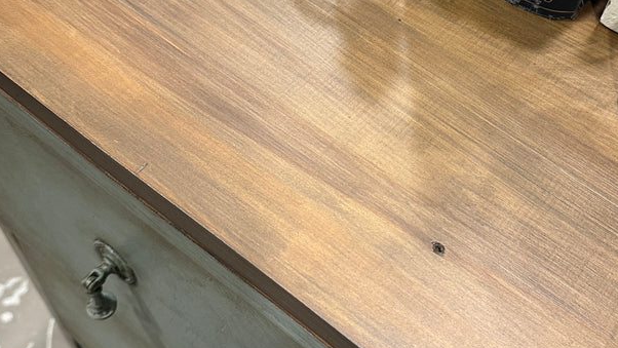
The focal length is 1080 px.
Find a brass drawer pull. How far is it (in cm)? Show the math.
Pixel: (100, 276)
Opposite edges: (97, 318), (112, 247)
Size in the image = sqrt((112 - 97)^2 + (318 - 247)^2) = 73 px
True size: about 4.2 cm
Depth = focal length * true size / size in the image = 1080 * 4.2 / 73 = 62.1 cm
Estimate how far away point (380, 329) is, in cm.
49.6
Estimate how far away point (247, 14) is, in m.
0.601
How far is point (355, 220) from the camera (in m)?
0.526
